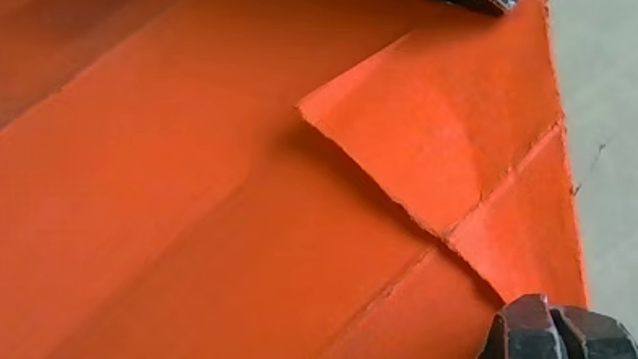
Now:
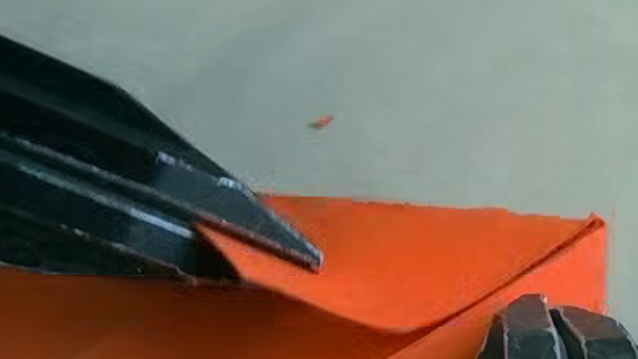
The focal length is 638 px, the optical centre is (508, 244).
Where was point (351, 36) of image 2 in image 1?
out of view
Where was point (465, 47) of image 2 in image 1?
out of view
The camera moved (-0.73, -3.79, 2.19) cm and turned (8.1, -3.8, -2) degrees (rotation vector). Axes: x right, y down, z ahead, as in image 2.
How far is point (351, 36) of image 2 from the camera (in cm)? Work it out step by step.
In image 1: out of view, so can't triangulate
Depth by eye ≈ 15.1 cm
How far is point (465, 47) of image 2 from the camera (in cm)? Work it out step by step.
In image 1: out of view, so can't triangulate
Depth by eye ≈ 14.7 cm
